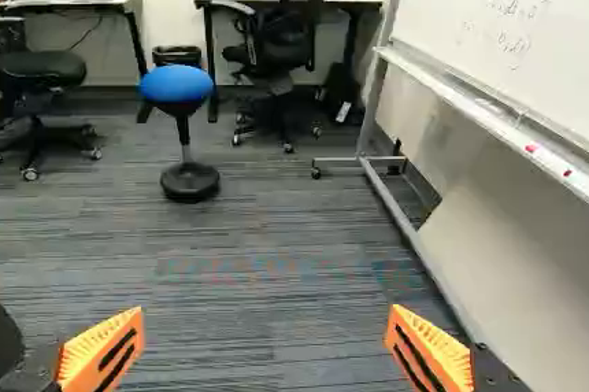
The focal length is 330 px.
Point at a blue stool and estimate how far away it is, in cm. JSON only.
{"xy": [177, 89], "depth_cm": 135.6}
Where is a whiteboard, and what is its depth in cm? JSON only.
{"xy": [548, 0], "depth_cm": 71.8}
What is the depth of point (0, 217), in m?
1.608
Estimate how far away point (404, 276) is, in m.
1.355
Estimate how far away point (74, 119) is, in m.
2.509
